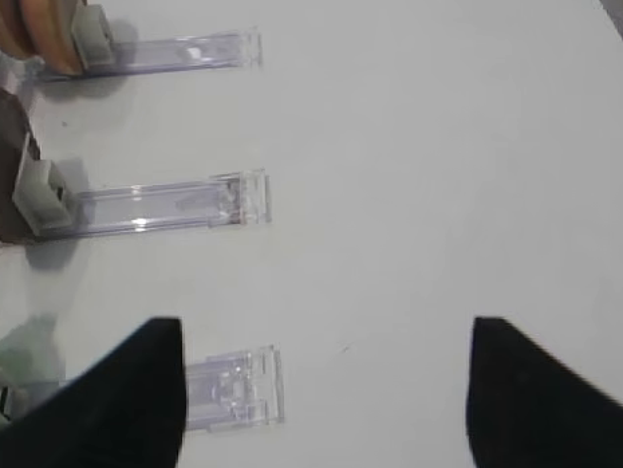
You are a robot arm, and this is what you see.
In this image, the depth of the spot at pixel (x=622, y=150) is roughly 425 mm.
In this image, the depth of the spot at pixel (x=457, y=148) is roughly 433 mm.
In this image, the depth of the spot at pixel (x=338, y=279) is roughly 378 mm.
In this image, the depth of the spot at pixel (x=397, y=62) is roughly 486 mm.
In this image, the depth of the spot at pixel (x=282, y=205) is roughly 411 mm.
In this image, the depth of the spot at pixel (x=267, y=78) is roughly 481 mm.
